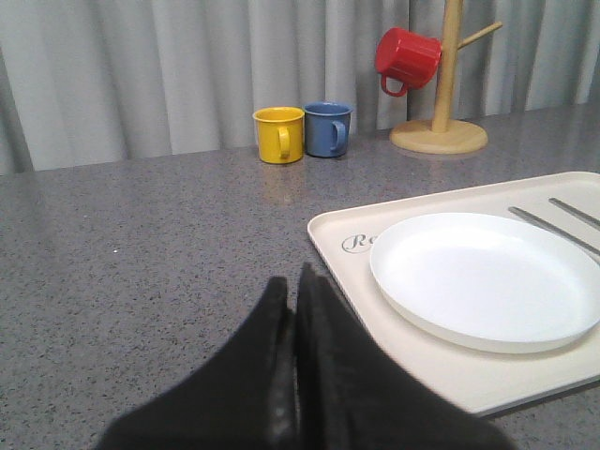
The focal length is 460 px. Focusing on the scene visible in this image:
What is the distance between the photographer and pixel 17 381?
1.057 feet

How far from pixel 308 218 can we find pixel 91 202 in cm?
28.5

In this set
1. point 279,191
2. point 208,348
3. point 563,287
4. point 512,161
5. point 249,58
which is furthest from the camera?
point 249,58

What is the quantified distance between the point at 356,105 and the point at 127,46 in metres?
0.38

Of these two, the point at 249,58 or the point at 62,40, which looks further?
the point at 249,58

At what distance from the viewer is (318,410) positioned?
0.253 feet

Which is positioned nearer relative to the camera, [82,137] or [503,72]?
[82,137]

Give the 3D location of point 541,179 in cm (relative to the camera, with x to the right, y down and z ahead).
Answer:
(29.9, -3.1, 57.6)

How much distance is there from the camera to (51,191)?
624 mm

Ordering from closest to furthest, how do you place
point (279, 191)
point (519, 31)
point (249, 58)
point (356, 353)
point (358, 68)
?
point (356, 353) < point (279, 191) < point (249, 58) < point (358, 68) < point (519, 31)

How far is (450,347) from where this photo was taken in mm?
333

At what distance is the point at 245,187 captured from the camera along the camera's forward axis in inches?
24.27

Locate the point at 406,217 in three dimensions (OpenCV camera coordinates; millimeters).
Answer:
(118, 15, 514)

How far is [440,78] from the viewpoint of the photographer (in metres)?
0.71

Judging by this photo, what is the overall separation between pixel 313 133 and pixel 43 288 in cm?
41.2

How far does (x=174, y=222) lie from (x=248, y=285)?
16.1 centimetres

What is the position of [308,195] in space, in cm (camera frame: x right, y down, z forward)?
(1.0, -1.1, 58.4)

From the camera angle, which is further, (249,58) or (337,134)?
(249,58)

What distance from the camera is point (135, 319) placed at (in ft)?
1.24

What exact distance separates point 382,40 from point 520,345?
51.4 centimetres

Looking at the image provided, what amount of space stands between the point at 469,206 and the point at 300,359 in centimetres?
47.3

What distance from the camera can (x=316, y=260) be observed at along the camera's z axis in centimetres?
44.7

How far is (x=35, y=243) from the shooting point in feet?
1.63
